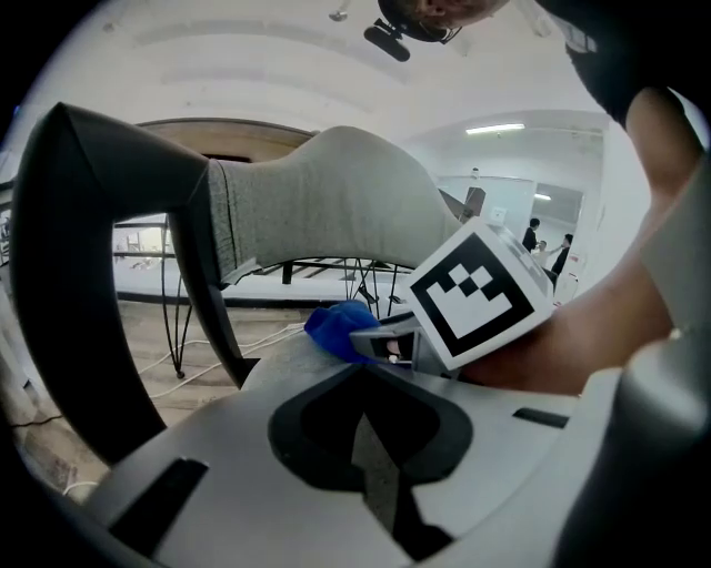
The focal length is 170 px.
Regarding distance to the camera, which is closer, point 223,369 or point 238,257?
point 238,257

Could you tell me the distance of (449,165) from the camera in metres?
3.240

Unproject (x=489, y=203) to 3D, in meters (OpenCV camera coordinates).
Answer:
(2.657, -1.643, 2.729)

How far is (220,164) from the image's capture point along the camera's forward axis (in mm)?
91

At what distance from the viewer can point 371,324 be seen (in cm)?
20.7

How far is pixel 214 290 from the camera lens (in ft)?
0.390

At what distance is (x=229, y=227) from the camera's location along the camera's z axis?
0.392 feet

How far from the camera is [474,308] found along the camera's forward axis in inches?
3.14

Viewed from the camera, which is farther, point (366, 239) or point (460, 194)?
point (460, 194)

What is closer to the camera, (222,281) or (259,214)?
(222,281)

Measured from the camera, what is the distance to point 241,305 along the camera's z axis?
2.730 feet

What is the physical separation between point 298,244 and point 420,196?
0.280m

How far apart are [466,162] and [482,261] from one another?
14.828 feet

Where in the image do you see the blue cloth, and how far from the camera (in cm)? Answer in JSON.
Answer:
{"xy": [336, 327], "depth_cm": 21.0}

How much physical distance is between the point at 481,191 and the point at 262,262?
2.034 meters

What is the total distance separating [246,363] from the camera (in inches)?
7.72

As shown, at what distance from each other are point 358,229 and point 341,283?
0.972 meters

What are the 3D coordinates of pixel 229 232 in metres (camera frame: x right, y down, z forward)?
(-0.112, -0.045, 0.121)
